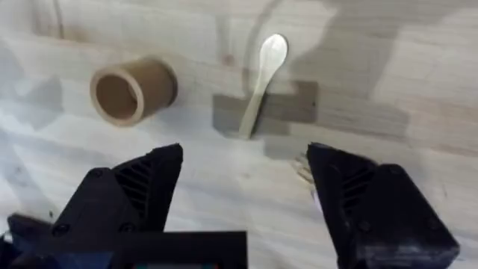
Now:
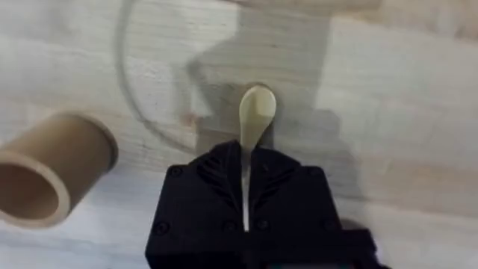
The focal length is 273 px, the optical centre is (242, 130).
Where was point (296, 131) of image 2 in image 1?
[309, 70]
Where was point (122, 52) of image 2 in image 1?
[183, 9]
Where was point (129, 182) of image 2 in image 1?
[184, 113]
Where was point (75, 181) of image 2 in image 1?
[147, 92]
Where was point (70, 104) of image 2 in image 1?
[149, 50]
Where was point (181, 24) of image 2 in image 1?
out of view
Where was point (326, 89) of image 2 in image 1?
[332, 31]
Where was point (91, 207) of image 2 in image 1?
[157, 133]
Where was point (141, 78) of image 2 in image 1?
[195, 28]
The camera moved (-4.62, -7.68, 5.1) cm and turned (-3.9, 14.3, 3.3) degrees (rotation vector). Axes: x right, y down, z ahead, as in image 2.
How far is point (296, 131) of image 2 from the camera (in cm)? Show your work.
In image 1: (309, 70)
Lens distortion: small
Corrected for the turn = (309, 70) rotated by (3.9, -14.3, -3.3) degrees = (236, 50)
Shift in y = 50 - 131 = -81 px
Pixels from centre = 50 - 130 = -80 px
Depth = (focal length * move down - pixels from centre * move ahead) / shift = (273 * (-7.68) - (-80) * 5.1) / (-81) = (-2096.64 - (-408)) / (-81) = -1688.64 / (-81) = 20.8 cm
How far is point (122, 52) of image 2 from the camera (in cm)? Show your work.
In image 1: (183, 9)
Lens distortion: small
Corrected for the turn = (183, 9) rotated by (3.9, -14.3, -3.3) degrees = (93, -21)
Shift in y = -21 - 52 = -73 px
Pixels from centre = -21 - 130 = -151 px
Depth = (focal length * move down - pixels from centre * move ahead) / shift = (273 * (-7.68) - (-151) * 5.1) / (-73) = (-2096.64 - (-770.1)) / (-73) = -1326.54 / (-73) = 18.2 cm
